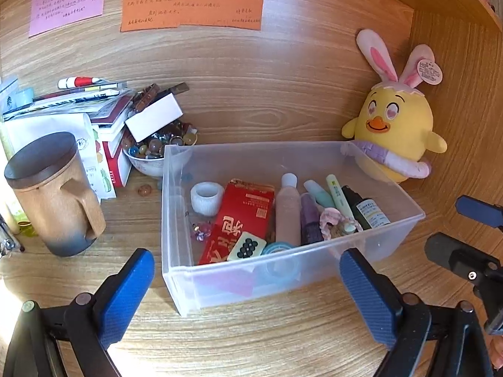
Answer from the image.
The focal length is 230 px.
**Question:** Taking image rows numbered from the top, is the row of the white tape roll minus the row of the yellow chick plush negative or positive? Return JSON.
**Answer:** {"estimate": "positive"}

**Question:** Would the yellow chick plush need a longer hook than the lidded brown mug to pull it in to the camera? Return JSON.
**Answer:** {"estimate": "yes"}

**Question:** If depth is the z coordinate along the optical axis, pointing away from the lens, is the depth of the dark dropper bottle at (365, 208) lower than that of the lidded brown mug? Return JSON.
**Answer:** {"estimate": "no"}

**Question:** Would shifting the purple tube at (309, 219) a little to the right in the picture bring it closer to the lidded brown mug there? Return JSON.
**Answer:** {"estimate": "no"}

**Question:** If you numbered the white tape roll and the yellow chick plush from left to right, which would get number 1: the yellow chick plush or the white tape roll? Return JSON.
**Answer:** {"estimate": "the white tape roll"}

